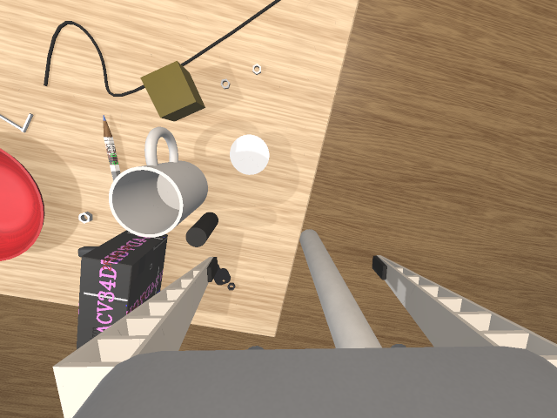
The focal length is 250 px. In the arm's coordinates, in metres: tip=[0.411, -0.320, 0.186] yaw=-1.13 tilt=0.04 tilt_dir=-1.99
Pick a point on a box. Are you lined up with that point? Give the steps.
Box: at (117, 280)
Spot straight below the gripper: (280, 201)
Gap right in the picture ≈ -0.168 m
Gap up in the picture ≈ -0.060 m
Picture right, in the arm's axes = (cos(yaw), sin(yaw)) = (cos(-1.13), sin(-1.13)) = (0.427, -0.904)
Picture up, in the arm's axes = (-sin(yaw), cos(yaw)) = (0.904, 0.427)
Move = gap right × picture right + gap up × picture up = -0.168 × (0.427, -0.904) + (-0.060) × (0.904, 0.427) = (-0.126, 0.126) m
Goal = tip + move = (0.411, -0.320) + (-0.126, 0.126) = (0.285, -0.194) m
Distance to move = √((-0.126)² + 0.126²) = 0.178 m
Lined up (within 0.02 m)? 0.178 ≥ 0.02, so no
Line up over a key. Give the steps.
Key: at (222, 276)
Spot straight below the gripper: (280, 201)
Gap right in the picture ≈ -0.082 m
Gap up in the picture ≈ -0.106 m
Picture right, in the arm's axes = (cos(yaw), sin(yaw)) = (cos(-1.13), sin(-1.13)) = (0.427, -0.904)
Picture up, in the arm's axes = (-sin(yaw), cos(yaw)) = (0.904, 0.427)
Move = gap right × picture right + gap up × picture up = -0.082 × (0.427, -0.904) + (-0.106) × (0.904, 0.427) = (-0.131, 0.029) m
Goal = tip + move = (0.411, -0.320) + (-0.131, 0.029) = (0.280, -0.291) m
Distance to move = √((-0.131)² + 0.029²) = 0.134 m
Lined up before the move (within 0.02 m)? 0.134 ≥ 0.02, so no
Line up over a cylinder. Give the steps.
Cylinder: at (249, 154)
Spot straight below the gripper: (280, 201)
Gap right in the picture ≈ -0.039 m
Gap up in the picture ≈ 0.061 m
Picture right, in the arm's axes = (cos(yaw), sin(yaw)) = (cos(-1.13), sin(-1.13)) = (0.427, -0.904)
Picture up, in the arm's axes = (-sin(yaw), cos(yaw)) = (0.904, 0.427)
Move = gap right × picture right + gap up × picture up = -0.039 × (0.427, -0.904) + 0.061 × (0.904, 0.427) = (0.038, 0.061) m
Goal = tip + move = (0.411, -0.320) + (0.038, 0.061) = (0.449, -0.259) m
Distance to move = √(0.038² + 0.061²) = 0.072 m
Lined up before the move (within 0.02 m)? 0.072 ≥ 0.02, so no
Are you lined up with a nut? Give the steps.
Nut: at (257, 72)
Spot straight below the gripper: (280, 201)
Gap right in the picture ≈ -0.028 m
Gap up in the picture ≈ 0.154 m
Picture right, in the arm's axes = (cos(yaw), sin(yaw)) = (cos(-1.13), sin(-1.13)) = (0.427, -0.904)
Picture up, in the arm's axes = (-sin(yaw), cos(yaw)) = (0.904, 0.427)
Move = gap right × picture right + gap up × picture up = -0.028 × (0.427, -0.904) + 0.154 × (0.904, 0.427) = (0.127, 0.091) m
Goal = tip + move = (0.411, -0.320) + (0.127, 0.091) = (0.538, -0.229) m
Distance to move = √(0.127² + 0.091²) = 0.156 m
Lined up (within 0.02 m)? 0.156 ≥ 0.02, so no
